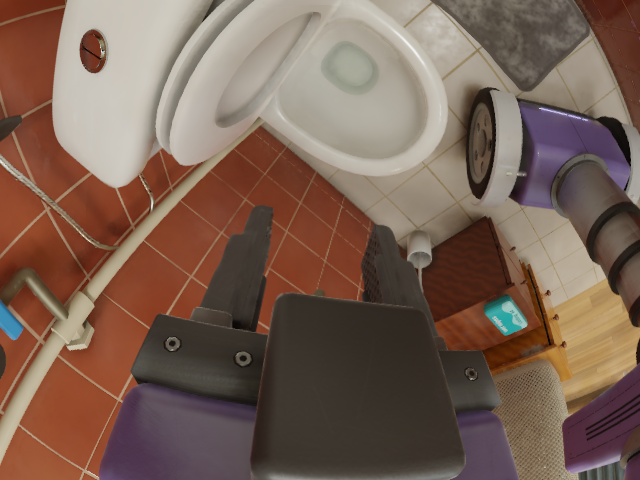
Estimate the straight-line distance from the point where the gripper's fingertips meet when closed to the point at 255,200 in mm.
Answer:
724

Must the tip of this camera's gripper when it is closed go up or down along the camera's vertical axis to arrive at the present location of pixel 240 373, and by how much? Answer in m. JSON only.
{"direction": "down", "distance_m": 0.031}

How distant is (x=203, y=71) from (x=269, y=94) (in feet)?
1.06

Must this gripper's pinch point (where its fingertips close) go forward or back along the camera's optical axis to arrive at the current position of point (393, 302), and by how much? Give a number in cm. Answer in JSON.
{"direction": "back", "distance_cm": 5.3}

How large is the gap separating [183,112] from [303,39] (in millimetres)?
321

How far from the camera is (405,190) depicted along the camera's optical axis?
1.11 metres

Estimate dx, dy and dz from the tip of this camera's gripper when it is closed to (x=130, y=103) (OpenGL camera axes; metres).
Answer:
(-0.194, 0.138, -0.082)

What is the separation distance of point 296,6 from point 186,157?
0.23 meters

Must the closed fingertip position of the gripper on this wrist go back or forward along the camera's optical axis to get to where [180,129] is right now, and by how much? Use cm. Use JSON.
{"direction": "forward", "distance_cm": 10.7}

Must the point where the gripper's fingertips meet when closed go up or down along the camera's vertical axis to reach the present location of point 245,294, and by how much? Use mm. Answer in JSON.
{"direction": "down", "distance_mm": 19}

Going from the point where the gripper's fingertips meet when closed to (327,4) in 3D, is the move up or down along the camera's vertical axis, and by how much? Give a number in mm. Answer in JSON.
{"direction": "up", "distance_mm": 355}

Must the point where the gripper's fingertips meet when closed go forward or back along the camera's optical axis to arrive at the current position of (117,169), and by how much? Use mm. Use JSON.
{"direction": "forward", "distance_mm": 146}

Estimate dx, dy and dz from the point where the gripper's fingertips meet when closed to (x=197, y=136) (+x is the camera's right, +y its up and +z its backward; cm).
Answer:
(-14.9, 12.4, -16.9)

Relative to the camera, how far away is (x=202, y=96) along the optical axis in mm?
255

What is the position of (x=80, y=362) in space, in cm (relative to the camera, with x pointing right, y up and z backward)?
(-41.0, -20.9, -36.5)

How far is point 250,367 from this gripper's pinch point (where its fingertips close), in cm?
10.1

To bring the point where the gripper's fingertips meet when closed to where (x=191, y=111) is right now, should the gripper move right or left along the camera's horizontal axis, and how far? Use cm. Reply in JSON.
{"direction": "left", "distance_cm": 12.7}

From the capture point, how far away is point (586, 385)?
6.034 feet

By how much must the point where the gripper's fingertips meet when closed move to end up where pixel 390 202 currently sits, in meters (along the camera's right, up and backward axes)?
(0.281, 0.148, -1.005)

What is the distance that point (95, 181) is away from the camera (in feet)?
1.40
